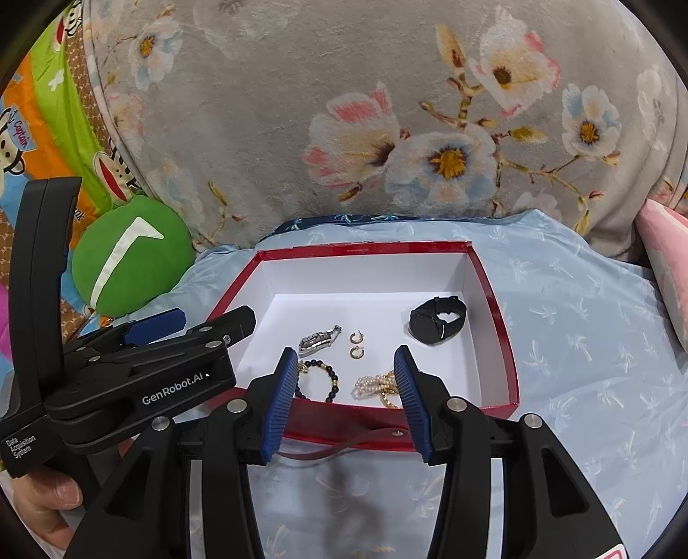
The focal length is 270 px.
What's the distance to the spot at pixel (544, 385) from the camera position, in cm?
24.0 cm
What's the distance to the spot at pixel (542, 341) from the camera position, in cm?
28.9 cm
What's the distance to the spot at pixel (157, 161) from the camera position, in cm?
45.3 cm
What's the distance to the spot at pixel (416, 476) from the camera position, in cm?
20.0 cm
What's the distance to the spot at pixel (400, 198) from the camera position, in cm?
48.9 cm
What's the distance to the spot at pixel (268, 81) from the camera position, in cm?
32.3 cm
